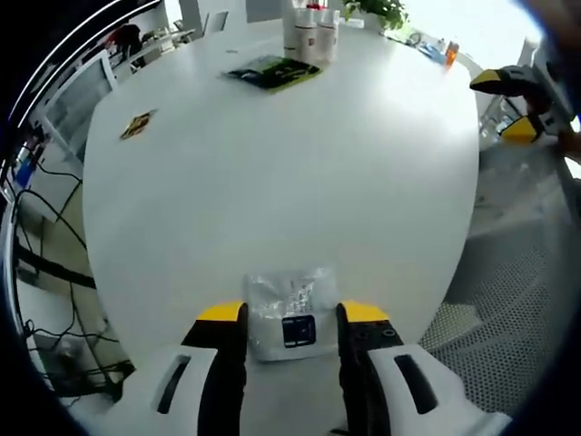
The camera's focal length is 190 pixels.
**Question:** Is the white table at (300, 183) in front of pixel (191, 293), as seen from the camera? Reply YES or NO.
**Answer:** NO.

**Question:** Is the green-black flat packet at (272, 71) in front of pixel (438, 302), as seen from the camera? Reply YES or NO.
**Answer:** NO.

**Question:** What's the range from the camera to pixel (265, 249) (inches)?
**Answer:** 5.4 in.

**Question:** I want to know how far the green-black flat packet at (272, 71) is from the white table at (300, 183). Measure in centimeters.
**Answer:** 22.9 cm.

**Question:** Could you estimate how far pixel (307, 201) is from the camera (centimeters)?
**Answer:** 15.3 cm.

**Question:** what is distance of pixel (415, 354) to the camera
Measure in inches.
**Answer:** 1.9 in.

